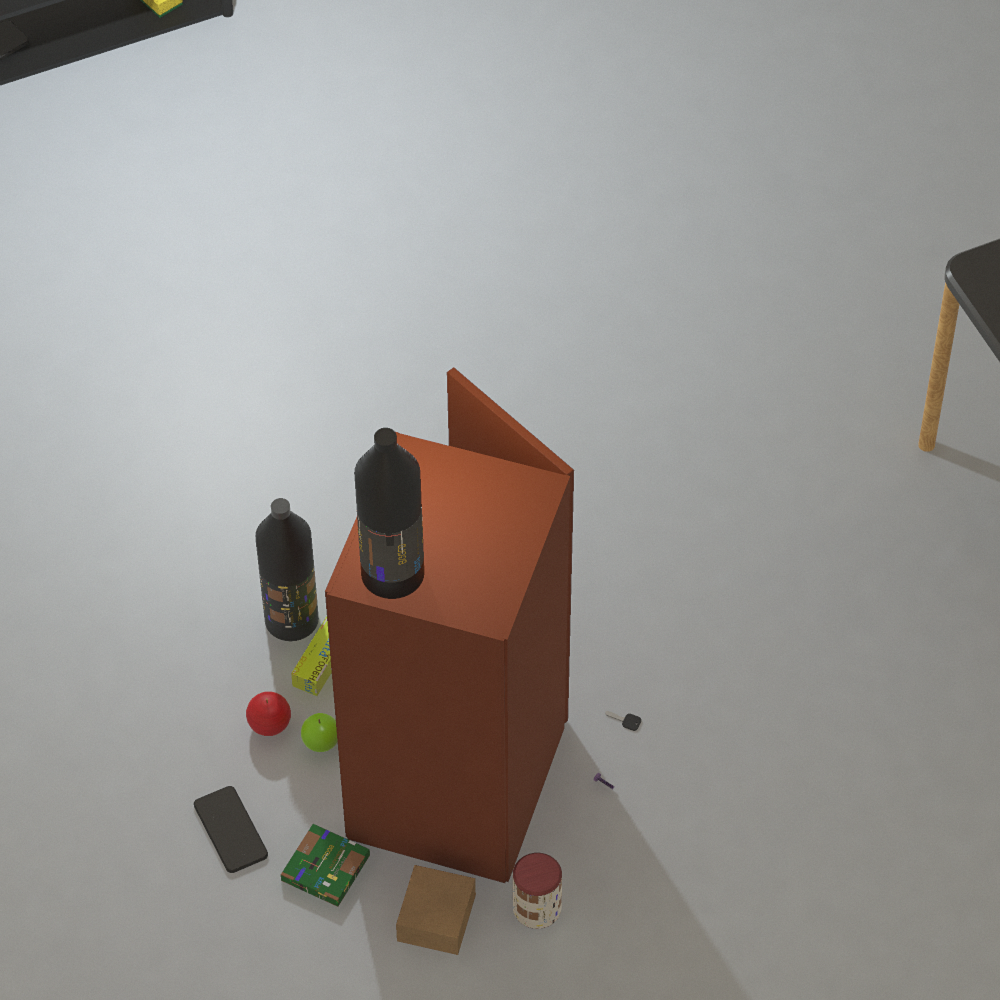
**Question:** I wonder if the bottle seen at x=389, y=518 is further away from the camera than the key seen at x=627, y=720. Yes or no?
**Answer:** no

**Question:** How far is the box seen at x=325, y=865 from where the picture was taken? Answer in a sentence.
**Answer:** The range from the camera to the box seen at x=325, y=865 is 491 centimetres.

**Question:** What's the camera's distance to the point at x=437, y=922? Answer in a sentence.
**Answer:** The camera is separated from the point at x=437, y=922 by 482 centimetres.

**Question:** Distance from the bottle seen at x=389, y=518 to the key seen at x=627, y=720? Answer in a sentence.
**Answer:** The key seen at x=627, y=720 and the bottle seen at x=389, y=518 are 95 centimetres apart.

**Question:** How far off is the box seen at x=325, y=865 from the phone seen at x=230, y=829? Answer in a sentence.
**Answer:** The straight-line distance between the phone seen at x=230, y=829 and the box seen at x=325, y=865 is 17 centimetres.

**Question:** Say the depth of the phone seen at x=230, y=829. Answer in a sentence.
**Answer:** The phone seen at x=230, y=829 appears at a camera distance of 497 centimetres.

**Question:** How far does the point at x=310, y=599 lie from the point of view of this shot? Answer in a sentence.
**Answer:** As far as I can tell, the point at x=310, y=599 is 512 centimetres from the camera.

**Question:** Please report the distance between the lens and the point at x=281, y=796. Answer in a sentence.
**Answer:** The z-distance from the camera to the point at x=281, y=796 is 501 centimetres.

